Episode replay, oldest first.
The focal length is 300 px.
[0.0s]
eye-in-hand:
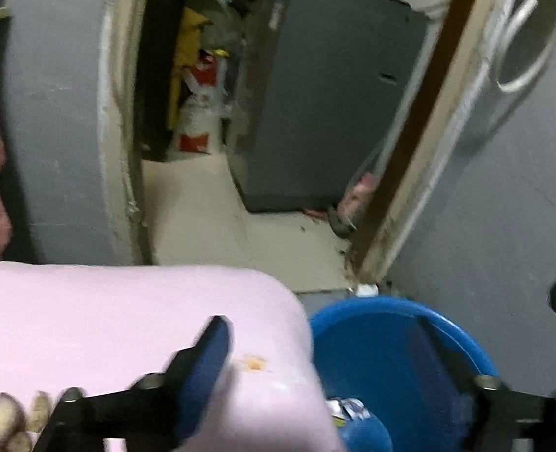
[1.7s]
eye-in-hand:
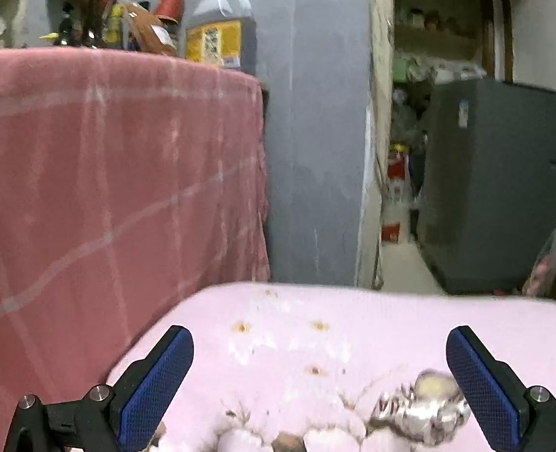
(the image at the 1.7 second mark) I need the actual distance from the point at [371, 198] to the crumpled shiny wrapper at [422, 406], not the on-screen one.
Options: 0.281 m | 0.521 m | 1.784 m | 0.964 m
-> 0.521 m
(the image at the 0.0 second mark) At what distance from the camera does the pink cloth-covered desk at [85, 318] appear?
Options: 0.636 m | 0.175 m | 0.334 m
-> 0.175 m
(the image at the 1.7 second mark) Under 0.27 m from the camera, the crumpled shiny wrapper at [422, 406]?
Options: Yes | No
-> Yes
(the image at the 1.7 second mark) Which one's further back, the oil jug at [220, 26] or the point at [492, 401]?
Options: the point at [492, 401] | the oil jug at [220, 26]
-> the oil jug at [220, 26]
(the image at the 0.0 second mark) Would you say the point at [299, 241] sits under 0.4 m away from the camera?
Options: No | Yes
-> No
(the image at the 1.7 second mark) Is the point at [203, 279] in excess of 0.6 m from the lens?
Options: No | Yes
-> No
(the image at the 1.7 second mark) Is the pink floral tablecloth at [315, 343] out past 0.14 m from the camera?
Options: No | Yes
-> Yes
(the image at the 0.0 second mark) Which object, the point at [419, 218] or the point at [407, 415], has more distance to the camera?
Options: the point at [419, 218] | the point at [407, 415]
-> the point at [419, 218]
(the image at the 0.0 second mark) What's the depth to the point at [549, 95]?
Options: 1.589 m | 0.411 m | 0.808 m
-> 0.411 m
